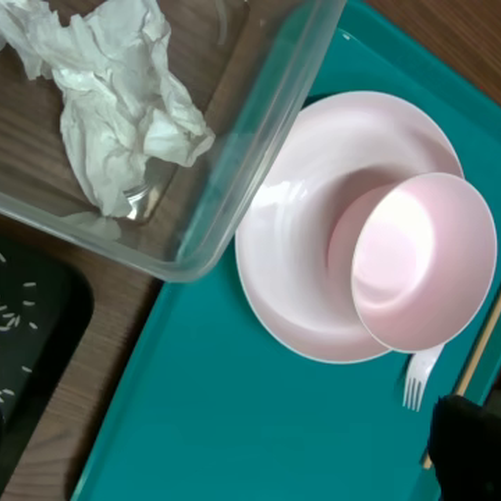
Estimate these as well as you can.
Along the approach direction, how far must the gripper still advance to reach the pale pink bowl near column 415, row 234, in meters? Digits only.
0.243
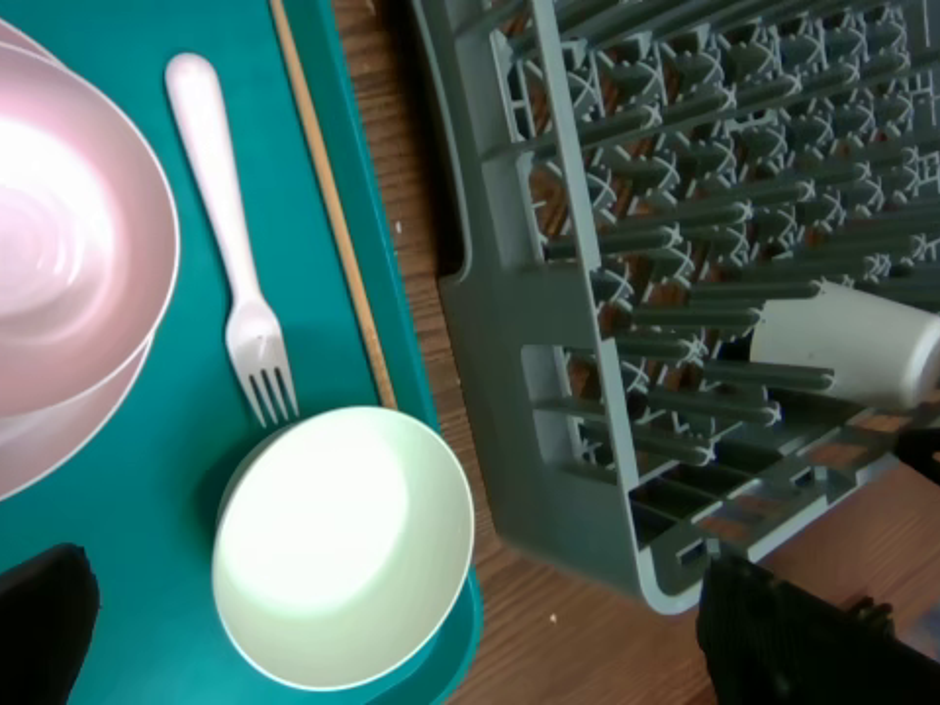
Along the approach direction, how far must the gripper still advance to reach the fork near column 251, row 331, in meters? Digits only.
0.185
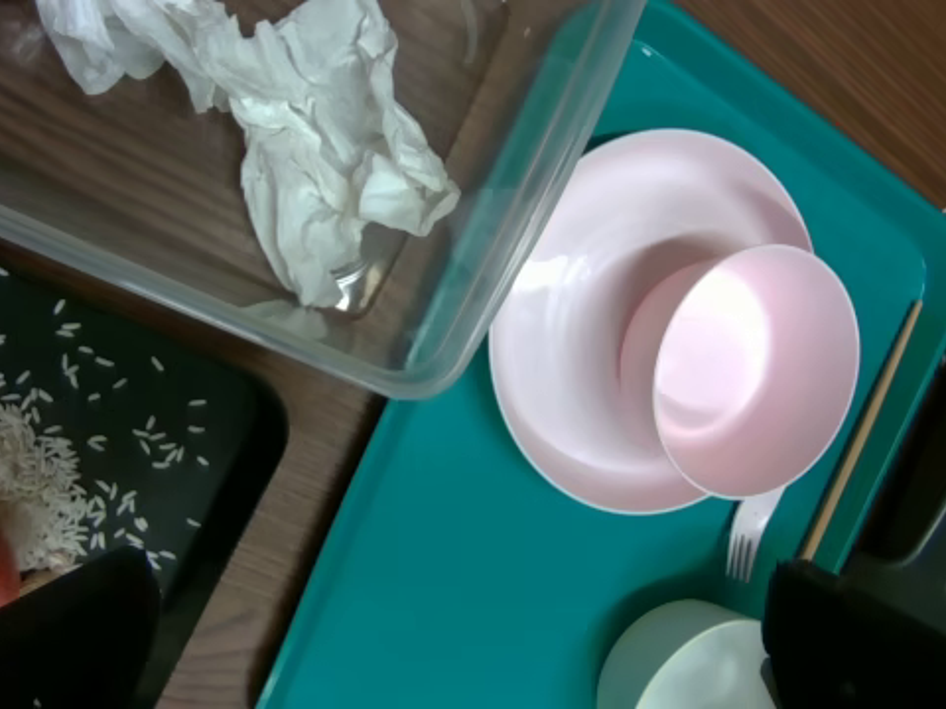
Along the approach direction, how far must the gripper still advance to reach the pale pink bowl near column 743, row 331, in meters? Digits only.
0.243
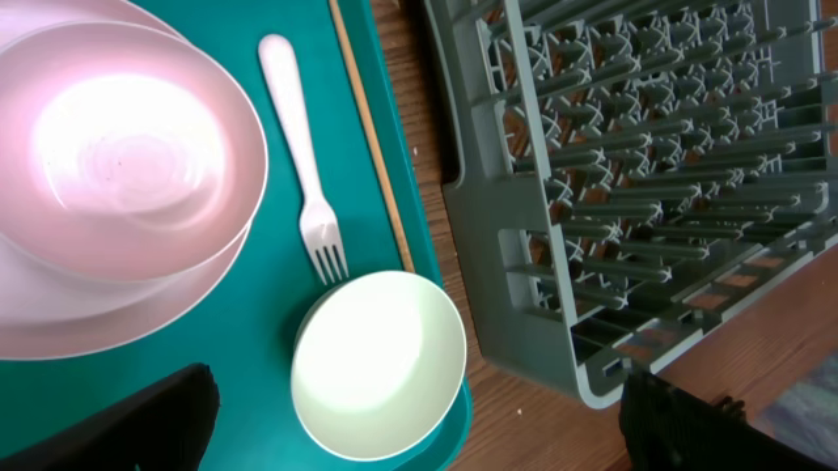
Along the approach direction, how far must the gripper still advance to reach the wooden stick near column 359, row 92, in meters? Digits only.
0.234
